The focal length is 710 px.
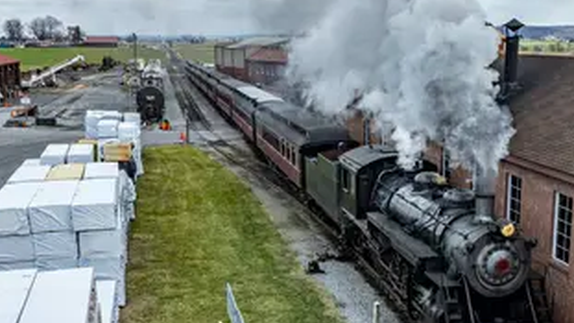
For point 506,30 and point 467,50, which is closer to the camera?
point 467,50

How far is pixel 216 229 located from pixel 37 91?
5739 centimetres

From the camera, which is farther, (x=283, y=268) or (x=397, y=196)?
(x=283, y=268)

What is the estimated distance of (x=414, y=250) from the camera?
1363 cm

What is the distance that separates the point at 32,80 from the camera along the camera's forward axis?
79.7 m

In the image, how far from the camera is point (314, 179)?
22963mm

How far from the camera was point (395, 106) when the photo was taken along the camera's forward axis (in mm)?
16754

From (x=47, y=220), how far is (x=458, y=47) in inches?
368

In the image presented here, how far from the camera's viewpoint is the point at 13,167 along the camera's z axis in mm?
33643

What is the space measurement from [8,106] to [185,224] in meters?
42.2

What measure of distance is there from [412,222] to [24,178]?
34.0ft

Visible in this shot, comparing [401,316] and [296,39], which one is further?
[296,39]

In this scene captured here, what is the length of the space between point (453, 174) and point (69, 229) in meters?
9.72

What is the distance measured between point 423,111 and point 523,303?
4862mm

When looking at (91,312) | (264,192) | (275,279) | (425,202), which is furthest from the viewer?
(264,192)

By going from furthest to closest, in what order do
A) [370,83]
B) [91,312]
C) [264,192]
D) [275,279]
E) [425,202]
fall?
[264,192]
[370,83]
[275,279]
[425,202]
[91,312]

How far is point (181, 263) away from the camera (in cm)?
1980

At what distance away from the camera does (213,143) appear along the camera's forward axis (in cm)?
4131

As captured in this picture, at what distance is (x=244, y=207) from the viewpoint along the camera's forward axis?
25824 mm

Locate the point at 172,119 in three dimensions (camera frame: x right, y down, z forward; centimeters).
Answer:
(-813, -300, 5286)

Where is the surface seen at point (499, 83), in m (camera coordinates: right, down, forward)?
(5.74, -2.10, 18.99)

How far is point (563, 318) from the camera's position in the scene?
1357 cm

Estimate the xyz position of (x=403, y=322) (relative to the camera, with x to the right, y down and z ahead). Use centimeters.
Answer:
(251, 347, 1509)
